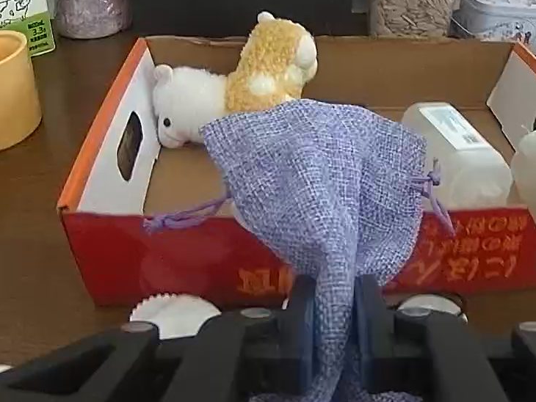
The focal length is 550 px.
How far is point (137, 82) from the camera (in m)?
0.391
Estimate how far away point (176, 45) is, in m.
0.435
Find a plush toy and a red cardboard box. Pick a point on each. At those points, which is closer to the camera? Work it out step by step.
Plush toy: pixel (280, 59), depth ~ 39.9 cm
Red cardboard box: pixel (125, 178), depth ~ 33.3 cm
Compare the depths: 33.3 < 39.9
Closer: red cardboard box
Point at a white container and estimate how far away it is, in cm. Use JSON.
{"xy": [487, 16], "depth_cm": 60.7}
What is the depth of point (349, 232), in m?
0.148
